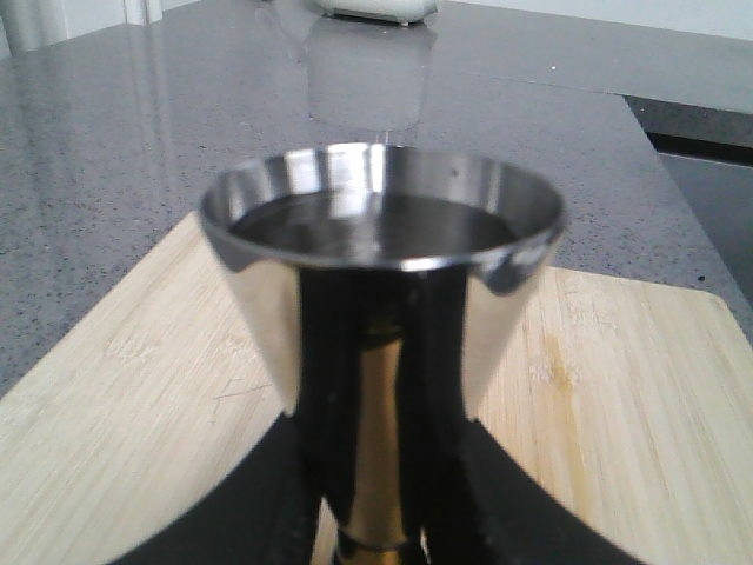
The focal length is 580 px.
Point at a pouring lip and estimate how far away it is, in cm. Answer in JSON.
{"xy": [534, 246], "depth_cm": 6.3}
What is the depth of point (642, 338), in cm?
25.8
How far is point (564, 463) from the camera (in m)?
0.194
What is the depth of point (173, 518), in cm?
6.9
